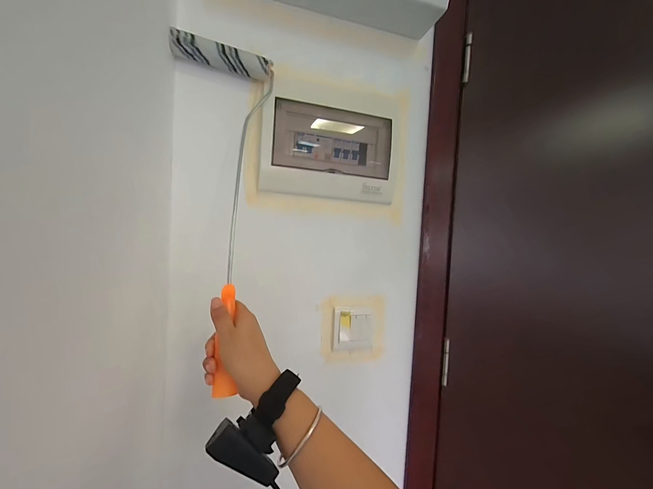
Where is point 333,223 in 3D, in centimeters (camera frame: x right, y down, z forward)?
(1.5, -4.4, 58.8)

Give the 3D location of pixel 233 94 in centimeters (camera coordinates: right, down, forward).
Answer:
(-16.4, -26.4, 49.4)

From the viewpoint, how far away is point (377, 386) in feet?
1.951

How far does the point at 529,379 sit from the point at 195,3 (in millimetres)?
2079

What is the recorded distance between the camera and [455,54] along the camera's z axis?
23.92 inches

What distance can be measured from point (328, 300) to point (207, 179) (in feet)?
1.040

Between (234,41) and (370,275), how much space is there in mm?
529

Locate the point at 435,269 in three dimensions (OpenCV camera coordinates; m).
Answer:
(0.237, 0.053, 0.611)

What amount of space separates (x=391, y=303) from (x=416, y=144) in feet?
1.125

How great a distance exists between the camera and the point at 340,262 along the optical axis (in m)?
0.591

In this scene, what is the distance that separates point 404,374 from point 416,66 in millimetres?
655

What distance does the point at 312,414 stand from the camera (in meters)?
0.298

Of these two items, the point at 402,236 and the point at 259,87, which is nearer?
the point at 259,87

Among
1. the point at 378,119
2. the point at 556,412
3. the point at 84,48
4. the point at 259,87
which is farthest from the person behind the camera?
the point at 556,412

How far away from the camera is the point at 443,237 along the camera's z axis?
62.6 cm

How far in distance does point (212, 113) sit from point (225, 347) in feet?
1.283

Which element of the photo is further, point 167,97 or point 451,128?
point 451,128

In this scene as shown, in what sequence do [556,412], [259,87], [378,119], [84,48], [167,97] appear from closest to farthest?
[84,48] < [167,97] < [259,87] < [378,119] < [556,412]

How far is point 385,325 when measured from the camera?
600 mm

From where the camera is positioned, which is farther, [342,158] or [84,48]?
[342,158]

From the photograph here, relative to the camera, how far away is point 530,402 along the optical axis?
5.178 feet

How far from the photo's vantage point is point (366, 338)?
1.919 ft

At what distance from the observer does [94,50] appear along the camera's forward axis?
36.1 centimetres
